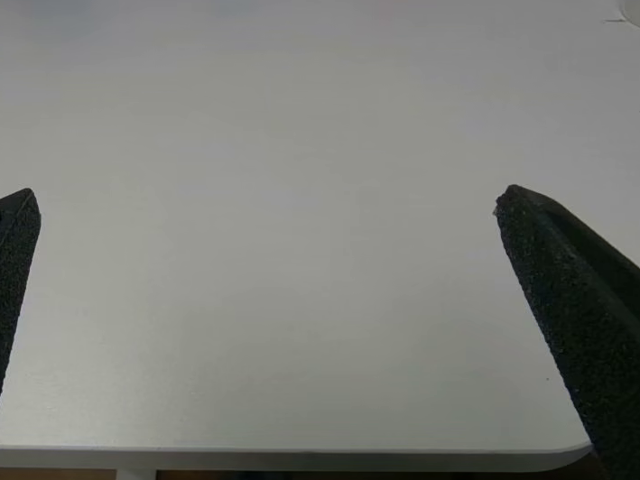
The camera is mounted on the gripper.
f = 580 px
**Question:** How far is pixel <315, 160> from where the picture was taken in cm?
**Answer:** 33.3cm

**Question:** Pixel <376, 465> or pixel <315, 82>: which one is nearer the camera?
**Answer:** pixel <376, 465>

**Question:** Determine whether pixel <394, 35> is positioned farther from the camera than pixel <457, 138>. Return a boolean.
**Answer:** true

**Question:** Range to pixel <39, 54> in cm?
**Answer:** 39.0cm

